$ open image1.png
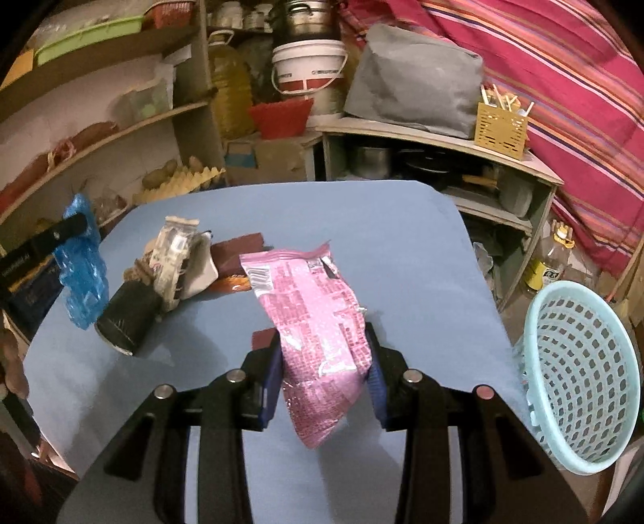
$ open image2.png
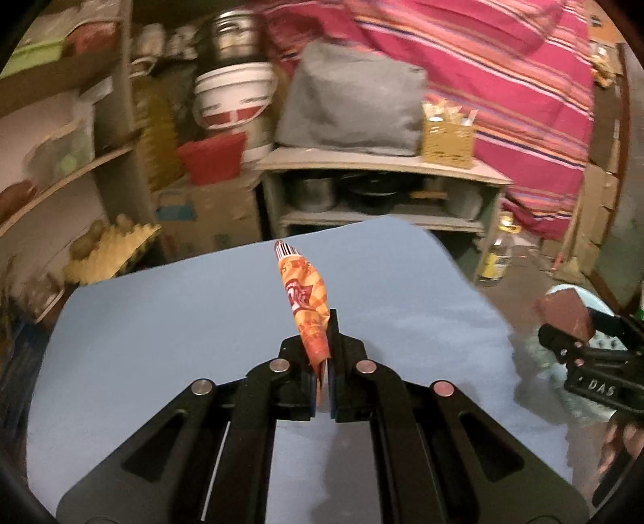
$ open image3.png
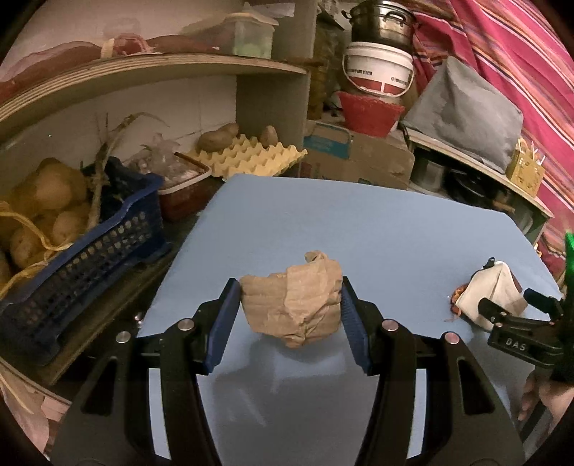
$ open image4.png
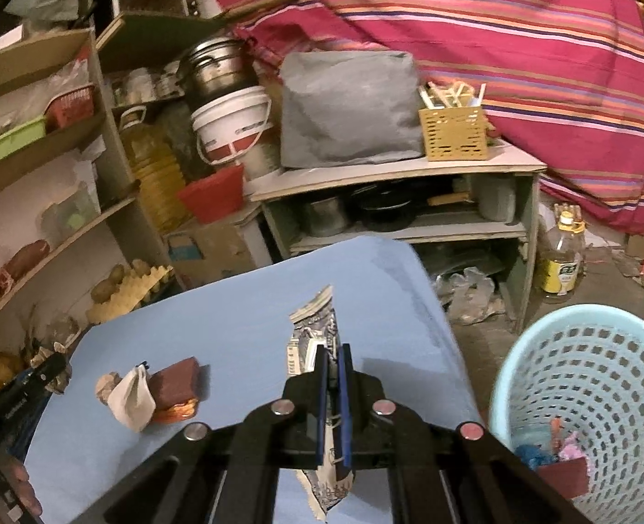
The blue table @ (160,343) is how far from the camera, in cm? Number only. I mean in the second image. 25.2
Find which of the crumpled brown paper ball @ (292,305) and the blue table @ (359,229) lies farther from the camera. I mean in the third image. blue table
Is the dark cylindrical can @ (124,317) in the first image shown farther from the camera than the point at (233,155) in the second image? Nope.
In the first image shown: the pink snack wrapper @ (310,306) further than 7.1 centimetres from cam Yep.
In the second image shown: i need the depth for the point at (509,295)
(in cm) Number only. 93.8
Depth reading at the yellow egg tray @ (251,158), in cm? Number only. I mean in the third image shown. 58.5
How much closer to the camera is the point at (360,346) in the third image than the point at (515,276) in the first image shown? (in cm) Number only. 60.4
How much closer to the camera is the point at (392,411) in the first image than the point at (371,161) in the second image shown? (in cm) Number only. 57.0
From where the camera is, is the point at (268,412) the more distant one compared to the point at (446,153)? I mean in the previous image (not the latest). Nope.
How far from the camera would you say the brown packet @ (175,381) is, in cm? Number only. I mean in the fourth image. 28.2
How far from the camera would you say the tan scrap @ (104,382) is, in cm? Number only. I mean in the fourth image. 28.0
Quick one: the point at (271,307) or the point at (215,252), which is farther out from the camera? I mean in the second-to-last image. point at (215,252)
